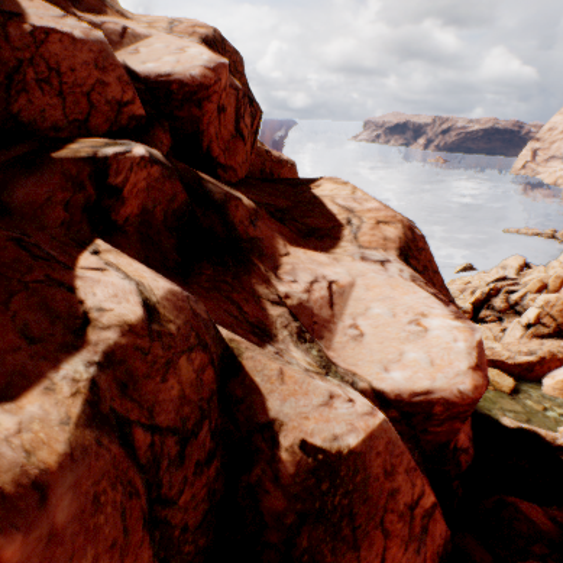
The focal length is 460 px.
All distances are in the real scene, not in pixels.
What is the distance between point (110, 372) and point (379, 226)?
15.8 metres

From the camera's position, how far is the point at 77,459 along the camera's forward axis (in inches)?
243

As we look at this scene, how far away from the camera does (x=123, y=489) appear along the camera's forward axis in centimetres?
724

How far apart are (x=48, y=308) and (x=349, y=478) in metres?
7.58

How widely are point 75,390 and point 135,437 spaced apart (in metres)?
1.50

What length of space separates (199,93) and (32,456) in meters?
17.2

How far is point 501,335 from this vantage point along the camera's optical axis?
42712mm

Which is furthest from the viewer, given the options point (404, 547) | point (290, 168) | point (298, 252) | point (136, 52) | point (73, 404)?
point (290, 168)

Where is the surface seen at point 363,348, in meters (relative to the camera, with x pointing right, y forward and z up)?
(2.61, 15.78, -2.22)

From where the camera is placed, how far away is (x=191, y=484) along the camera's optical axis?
9.21 meters

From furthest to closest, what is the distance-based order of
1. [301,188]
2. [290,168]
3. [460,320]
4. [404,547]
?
[290,168]
[301,188]
[460,320]
[404,547]

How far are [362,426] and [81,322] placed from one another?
23.1ft

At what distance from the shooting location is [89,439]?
22.0 feet

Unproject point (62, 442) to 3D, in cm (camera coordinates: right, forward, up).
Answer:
(-313, 617, -229)

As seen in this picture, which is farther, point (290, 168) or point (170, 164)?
point (290, 168)

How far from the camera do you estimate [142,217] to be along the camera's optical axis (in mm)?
13958

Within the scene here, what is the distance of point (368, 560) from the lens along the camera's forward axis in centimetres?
1103

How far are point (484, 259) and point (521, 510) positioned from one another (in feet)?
186

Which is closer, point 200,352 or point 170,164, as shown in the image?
point 200,352

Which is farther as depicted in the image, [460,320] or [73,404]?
[460,320]

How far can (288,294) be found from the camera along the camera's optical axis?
52.3ft

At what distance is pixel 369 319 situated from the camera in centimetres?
1675

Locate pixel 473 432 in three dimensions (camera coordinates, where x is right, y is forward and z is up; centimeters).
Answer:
(1090, 2836, -877)
